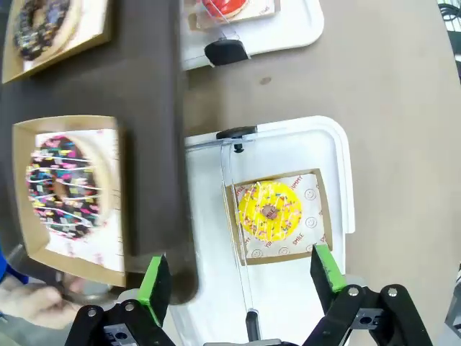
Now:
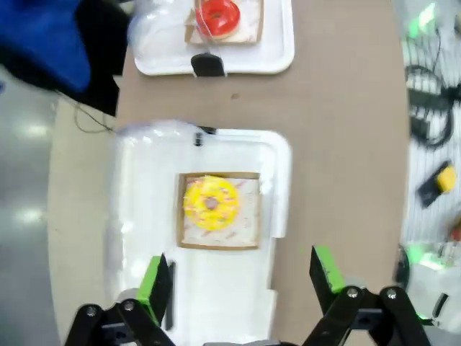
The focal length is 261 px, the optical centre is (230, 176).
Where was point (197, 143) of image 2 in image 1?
[237, 149]
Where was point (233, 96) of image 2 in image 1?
[263, 80]
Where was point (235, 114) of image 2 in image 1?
[272, 102]
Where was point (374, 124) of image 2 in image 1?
[426, 82]
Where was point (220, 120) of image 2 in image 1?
[254, 111]
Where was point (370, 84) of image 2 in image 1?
[412, 36]
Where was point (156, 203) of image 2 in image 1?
[207, 222]
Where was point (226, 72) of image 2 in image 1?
[249, 55]
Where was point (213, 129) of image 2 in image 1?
[253, 127]
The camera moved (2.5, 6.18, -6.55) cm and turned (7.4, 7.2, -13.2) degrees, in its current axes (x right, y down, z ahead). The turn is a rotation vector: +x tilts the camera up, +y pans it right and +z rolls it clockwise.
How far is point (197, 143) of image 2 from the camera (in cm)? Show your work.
In image 1: (237, 149)
Lens distortion: small
Corrected for the turn = (237, 149) rotated by (-7.4, -7.2, 13.2) degrees = (207, 181)
Shift in y = 181 - 143 = 38 px
Pixels from centre = 181 - 176 = 5 px
Depth = (focal length · move down - pixels from centre · move ahead) / shift = (261 · 6.18 - 5 · (-6.55)) / 38 = (1612.98 - (-32.75)) / 38 = 1645.73 / 38 = 43.3 cm
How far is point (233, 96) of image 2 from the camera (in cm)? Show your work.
In image 1: (263, 80)
Lens distortion: too large to triangulate
Depth by eye ≈ 46.4 cm
